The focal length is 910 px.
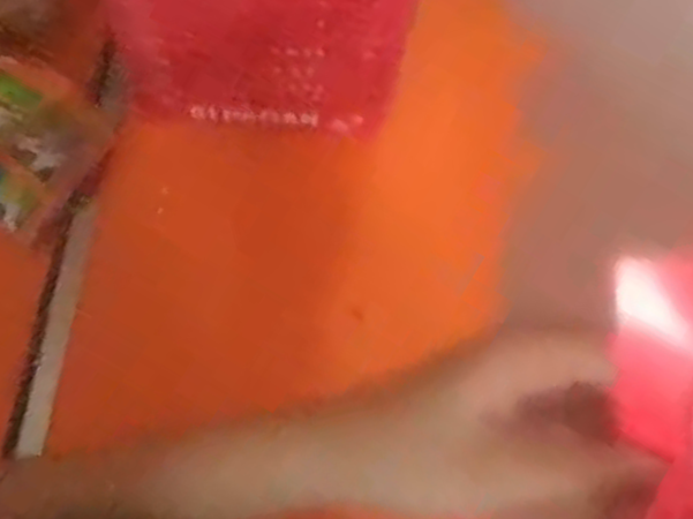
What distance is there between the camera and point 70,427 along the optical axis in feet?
1.986

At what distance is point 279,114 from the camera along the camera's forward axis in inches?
24.49

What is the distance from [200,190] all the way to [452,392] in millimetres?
368

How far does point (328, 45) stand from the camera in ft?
1.763

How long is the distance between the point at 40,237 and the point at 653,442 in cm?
46.2

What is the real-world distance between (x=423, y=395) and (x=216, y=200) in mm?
357

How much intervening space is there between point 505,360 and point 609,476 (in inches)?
1.85

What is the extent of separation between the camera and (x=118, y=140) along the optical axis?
0.632 meters

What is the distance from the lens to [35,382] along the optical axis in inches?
23.68

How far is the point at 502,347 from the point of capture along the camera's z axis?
307 mm

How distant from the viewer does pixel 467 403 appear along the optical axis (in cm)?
30.3

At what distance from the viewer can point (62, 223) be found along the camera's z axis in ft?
2.077

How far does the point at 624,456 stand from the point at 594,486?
0.013 meters

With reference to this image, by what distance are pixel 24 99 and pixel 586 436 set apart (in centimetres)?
47.2

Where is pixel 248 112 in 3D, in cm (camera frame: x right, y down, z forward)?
(-6.8, -10.2, 62.0)

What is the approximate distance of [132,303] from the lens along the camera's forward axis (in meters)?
0.626

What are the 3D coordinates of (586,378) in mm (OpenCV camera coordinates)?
(77, 38, 303)

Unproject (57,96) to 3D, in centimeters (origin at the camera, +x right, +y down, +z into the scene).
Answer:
(-20.4, -11.5, 62.5)
